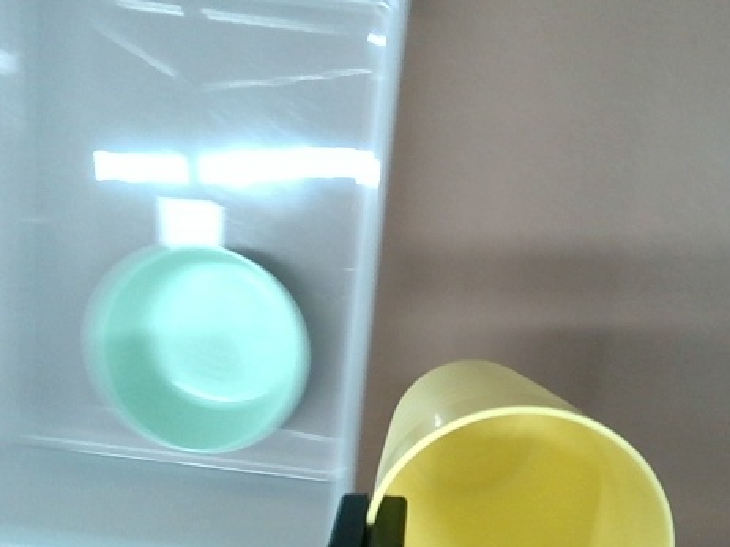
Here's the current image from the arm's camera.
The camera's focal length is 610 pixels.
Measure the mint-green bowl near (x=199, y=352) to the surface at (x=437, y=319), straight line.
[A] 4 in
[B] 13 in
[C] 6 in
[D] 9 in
C
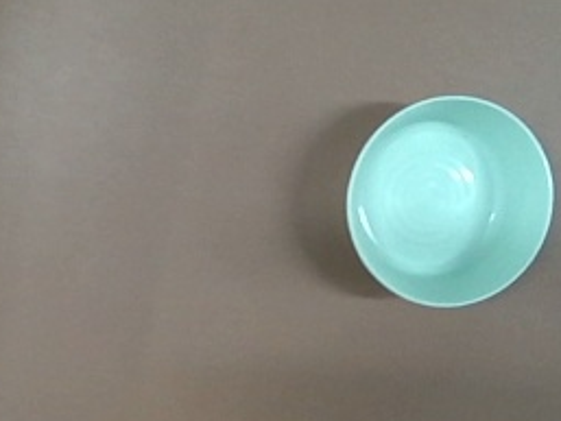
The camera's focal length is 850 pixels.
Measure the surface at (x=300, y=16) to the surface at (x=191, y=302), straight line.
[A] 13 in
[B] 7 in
B
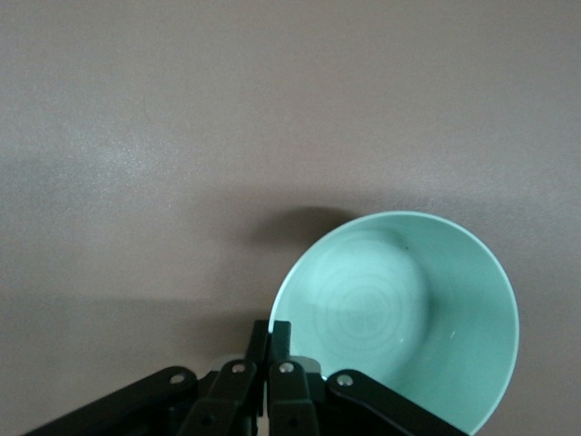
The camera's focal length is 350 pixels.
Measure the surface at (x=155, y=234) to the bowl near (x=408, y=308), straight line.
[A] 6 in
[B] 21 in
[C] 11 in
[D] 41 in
A
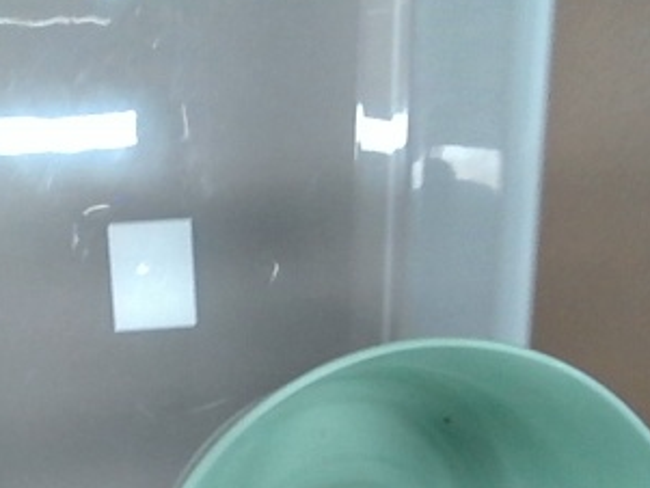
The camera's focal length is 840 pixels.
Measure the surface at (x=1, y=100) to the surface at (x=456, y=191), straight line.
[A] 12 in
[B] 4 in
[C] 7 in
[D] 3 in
C
